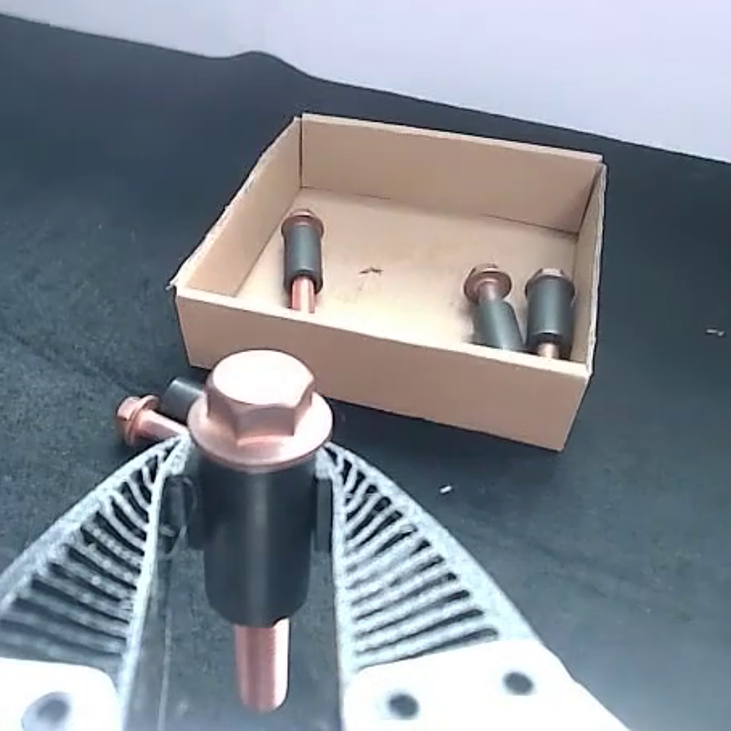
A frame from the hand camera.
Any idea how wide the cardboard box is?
About 158 millimeters across.
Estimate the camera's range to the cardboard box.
Close to 383 millimeters.
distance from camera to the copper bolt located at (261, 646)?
About 135 millimeters from the camera.
